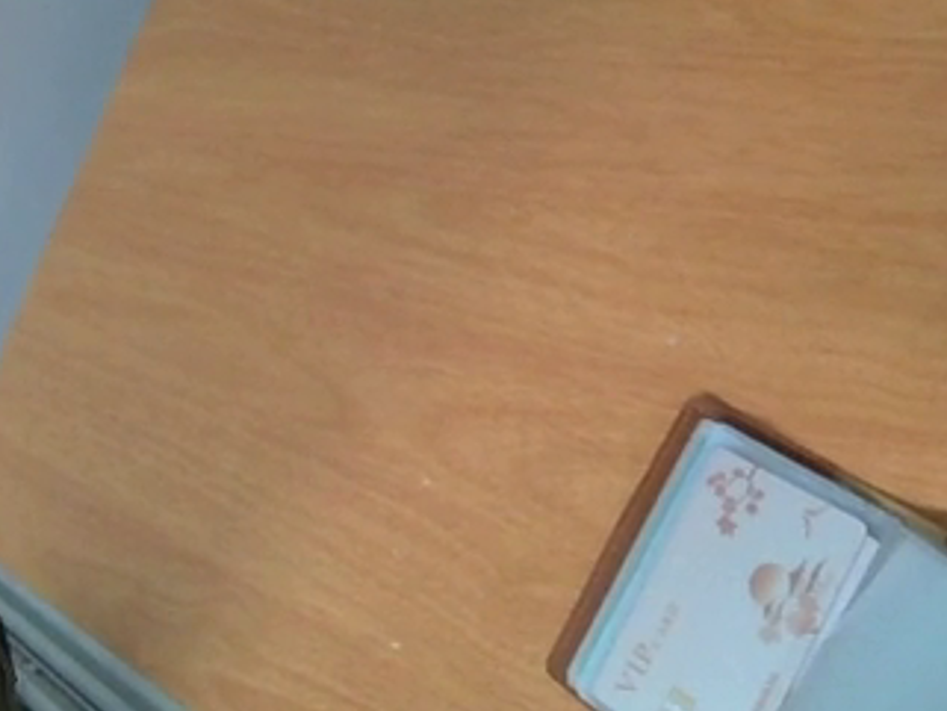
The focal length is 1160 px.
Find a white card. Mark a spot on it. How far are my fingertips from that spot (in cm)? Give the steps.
Where the fingertips would meet: at (544, 683), depth ~ 9.5 cm
White card: at (753, 573), depth ~ 33.8 cm
Forward = object depth - fingertip depth = 33.8 - 9.5 = 24.3 cm
Right of the fingertips ~ 6.2 cm
Down from the fingertips ~ 5.4 cm
Distance = sqrt(forward**2 + right**2 + down**2) = sqrt(24.3**2 + 6.2**2 + 5.4**2) = 25.7 cm
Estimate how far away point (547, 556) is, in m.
0.400
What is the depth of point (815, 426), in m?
0.357
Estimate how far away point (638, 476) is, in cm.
38.9
